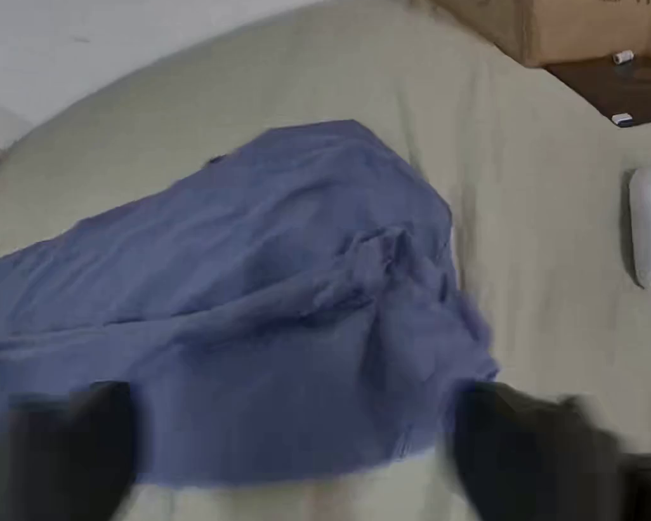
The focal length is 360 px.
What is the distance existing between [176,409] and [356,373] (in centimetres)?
13.7

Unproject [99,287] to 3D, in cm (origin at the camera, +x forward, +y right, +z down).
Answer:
(34.3, -24.5, 3.4)

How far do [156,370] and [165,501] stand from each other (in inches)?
4.19

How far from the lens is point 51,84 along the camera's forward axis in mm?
825

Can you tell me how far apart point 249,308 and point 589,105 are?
0.447 meters

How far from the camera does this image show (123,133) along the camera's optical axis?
1.894 feet

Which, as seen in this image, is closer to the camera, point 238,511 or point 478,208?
point 238,511

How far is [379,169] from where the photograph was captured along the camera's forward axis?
0.331 m

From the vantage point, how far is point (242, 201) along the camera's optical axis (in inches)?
13.85

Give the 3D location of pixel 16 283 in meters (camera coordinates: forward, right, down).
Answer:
(0.393, -0.442, 0.045)

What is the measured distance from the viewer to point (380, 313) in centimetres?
25.1

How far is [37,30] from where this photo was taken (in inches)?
26.62

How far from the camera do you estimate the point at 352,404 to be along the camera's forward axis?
0.221 m

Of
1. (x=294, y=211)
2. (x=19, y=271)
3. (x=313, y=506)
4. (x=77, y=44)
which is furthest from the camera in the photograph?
(x=77, y=44)

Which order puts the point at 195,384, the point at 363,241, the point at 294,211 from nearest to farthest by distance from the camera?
the point at 195,384
the point at 363,241
the point at 294,211

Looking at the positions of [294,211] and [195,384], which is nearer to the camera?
[195,384]

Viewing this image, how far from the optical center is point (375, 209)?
12.05 inches

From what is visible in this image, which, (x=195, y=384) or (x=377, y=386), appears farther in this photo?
(x=195, y=384)

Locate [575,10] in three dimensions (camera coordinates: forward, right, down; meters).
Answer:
(0.336, 0.355, -0.327)

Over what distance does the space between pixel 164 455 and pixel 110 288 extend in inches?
7.75

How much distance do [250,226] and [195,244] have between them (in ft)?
0.201

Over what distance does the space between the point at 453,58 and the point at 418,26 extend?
0.535 feet

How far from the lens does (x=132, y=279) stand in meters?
0.336
